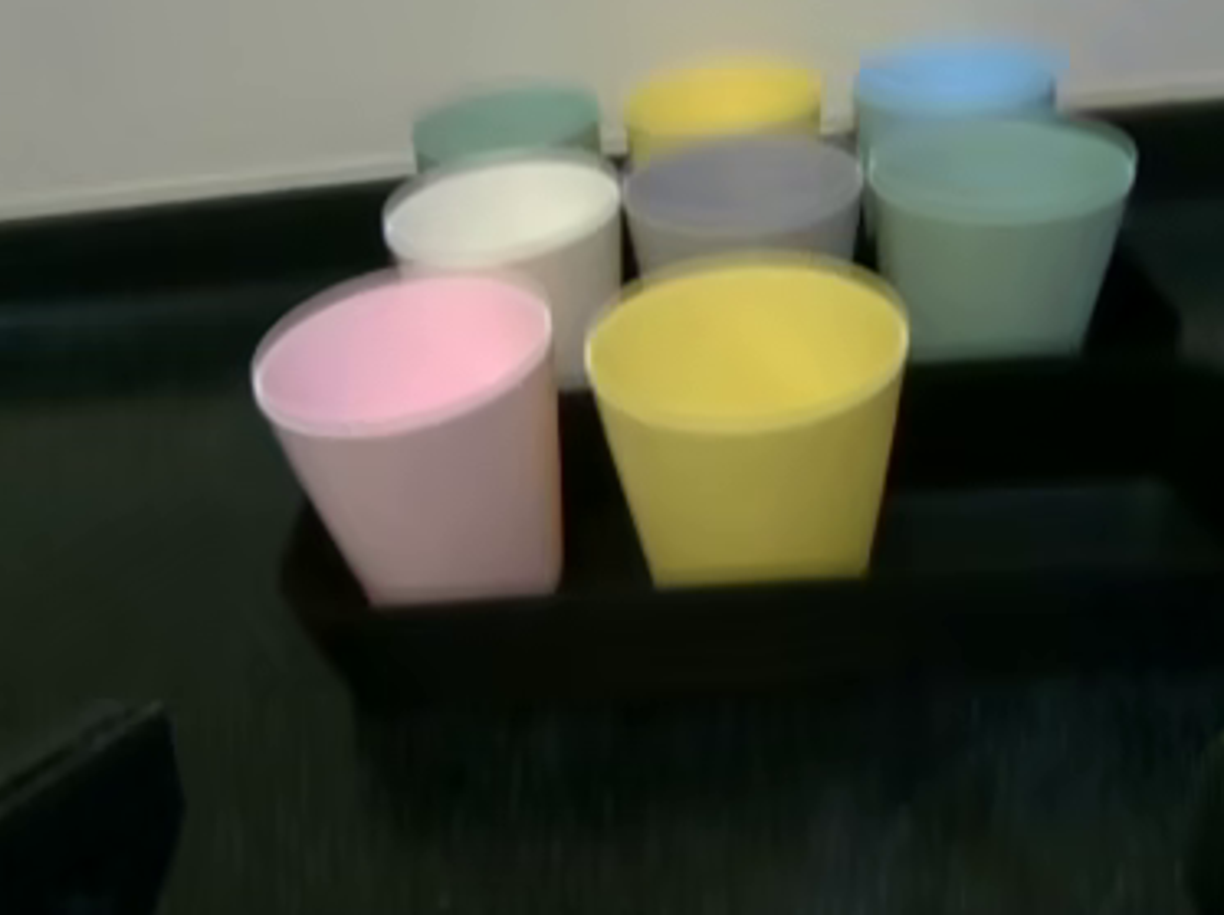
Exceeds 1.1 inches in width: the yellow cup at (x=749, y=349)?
Yes

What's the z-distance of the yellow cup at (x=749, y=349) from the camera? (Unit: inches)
Around 11.1 inches

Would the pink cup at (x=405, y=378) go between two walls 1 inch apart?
No

